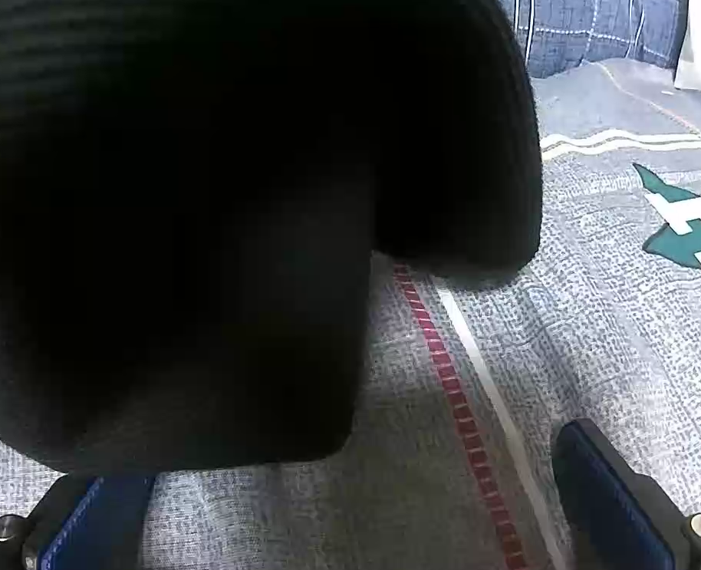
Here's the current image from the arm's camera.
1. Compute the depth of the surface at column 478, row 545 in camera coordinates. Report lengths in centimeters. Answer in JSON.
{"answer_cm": 8.8}
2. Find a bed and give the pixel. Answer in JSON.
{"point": [690, 361]}
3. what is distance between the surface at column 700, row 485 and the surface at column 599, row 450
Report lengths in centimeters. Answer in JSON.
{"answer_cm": 4.3}
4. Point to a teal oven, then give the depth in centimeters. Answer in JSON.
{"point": null, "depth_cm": null}
